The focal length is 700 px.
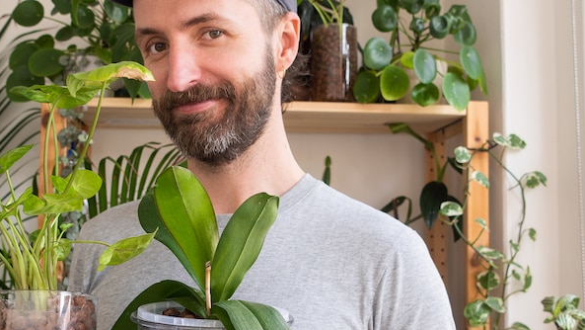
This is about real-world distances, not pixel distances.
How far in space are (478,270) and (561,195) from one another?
0.85ft

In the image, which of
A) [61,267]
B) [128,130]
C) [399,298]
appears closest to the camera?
[399,298]

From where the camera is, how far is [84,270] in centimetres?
102

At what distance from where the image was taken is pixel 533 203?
1669 millimetres

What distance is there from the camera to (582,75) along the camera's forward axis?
5.07 feet

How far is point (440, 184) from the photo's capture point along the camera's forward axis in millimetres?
1851

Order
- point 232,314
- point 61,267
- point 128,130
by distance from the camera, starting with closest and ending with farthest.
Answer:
point 232,314, point 61,267, point 128,130

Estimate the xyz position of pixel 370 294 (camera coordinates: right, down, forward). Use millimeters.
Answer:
(100, 167, 895)

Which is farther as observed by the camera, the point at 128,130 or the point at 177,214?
the point at 128,130

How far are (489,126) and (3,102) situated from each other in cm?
135

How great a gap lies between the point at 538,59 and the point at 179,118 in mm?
1120

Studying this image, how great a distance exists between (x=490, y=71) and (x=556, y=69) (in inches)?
6.3

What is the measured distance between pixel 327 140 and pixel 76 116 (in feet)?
2.37

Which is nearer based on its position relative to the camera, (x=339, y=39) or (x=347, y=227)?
(x=347, y=227)

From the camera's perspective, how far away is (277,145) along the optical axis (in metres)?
1.02

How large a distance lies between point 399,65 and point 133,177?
73cm

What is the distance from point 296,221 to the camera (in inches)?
38.1

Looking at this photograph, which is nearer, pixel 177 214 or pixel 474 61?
pixel 177 214

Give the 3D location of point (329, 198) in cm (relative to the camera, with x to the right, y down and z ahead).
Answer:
(5, 5, 101)

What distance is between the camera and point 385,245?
92cm

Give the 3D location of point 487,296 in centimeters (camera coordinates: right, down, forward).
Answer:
(46, 31, 164)

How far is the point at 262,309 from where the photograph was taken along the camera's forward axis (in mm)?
591

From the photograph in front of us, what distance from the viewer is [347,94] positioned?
5.76 ft
